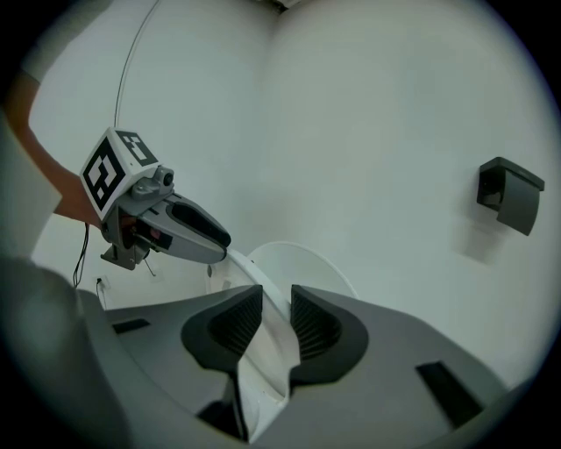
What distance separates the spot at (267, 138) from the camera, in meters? Depth: 0.551 m.
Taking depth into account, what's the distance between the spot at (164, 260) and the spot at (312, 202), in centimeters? The distance is about 83.8 cm.
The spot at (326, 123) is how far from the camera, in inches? Looks like 16.2 in.
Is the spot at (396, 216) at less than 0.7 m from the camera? yes
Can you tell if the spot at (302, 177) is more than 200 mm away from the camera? yes
